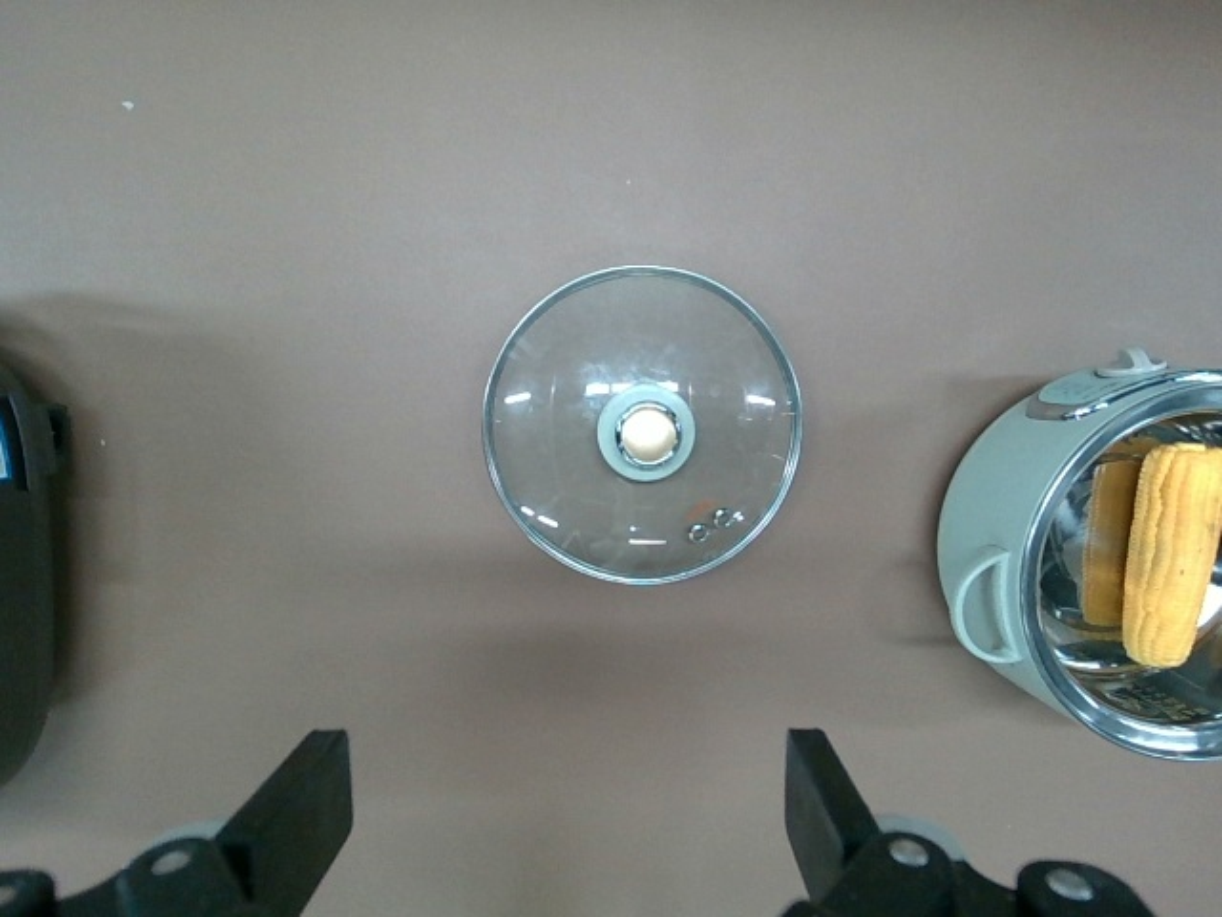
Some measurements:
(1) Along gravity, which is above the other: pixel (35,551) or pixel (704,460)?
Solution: pixel (35,551)
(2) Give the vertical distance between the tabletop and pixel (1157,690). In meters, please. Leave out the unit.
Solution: 0.08
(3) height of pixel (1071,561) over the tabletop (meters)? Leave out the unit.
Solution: 0.05
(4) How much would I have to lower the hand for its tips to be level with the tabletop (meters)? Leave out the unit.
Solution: 0.40
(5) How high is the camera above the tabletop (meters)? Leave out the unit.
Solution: 0.56
